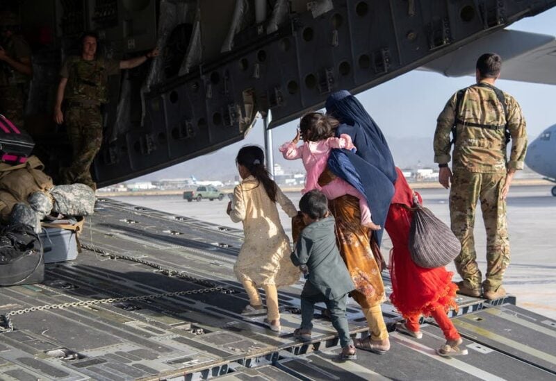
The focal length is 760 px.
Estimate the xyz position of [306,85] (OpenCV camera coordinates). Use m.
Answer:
(0.27, -0.98, 7.01)

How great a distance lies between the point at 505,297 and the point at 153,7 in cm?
468

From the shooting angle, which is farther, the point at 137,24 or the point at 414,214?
the point at 137,24

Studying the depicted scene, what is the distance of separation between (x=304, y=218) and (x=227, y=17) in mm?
3832

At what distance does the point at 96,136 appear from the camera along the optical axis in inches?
296

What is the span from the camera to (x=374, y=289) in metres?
4.13

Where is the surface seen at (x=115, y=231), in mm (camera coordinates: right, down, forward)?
(-1655, 416, 7676)

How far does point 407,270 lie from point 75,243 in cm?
305

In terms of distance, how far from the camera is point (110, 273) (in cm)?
577

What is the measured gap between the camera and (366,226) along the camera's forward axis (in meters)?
4.15

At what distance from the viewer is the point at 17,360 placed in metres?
3.60

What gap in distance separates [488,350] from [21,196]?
359cm

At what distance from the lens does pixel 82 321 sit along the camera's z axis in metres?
4.37

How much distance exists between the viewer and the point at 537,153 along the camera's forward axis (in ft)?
96.8

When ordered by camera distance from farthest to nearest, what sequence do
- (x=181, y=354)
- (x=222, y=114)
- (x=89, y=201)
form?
(x=222, y=114), (x=89, y=201), (x=181, y=354)

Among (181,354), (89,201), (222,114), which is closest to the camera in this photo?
(181,354)

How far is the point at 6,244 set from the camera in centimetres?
506

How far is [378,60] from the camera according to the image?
254 inches

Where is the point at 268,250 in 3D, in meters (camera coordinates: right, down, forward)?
(-0.06, 0.35, 4.46)

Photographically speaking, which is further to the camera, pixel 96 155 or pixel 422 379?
pixel 96 155

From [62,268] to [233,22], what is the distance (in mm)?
2949

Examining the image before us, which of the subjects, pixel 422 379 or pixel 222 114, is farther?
pixel 222 114

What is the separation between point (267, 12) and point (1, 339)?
14.3 ft
